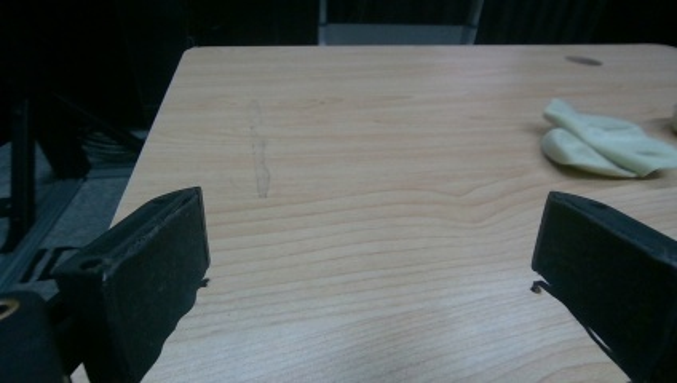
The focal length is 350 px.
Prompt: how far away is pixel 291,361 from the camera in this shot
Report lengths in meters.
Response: 0.131 meters.

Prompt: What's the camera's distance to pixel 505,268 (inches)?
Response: 6.8 inches.

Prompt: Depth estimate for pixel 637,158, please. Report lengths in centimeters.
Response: 24.5 centimeters.

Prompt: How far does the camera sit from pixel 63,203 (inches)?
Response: 38.1 inches.

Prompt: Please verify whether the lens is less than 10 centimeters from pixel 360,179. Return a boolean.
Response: False

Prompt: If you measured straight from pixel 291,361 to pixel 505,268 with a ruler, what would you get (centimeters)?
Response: 11.3 centimeters.

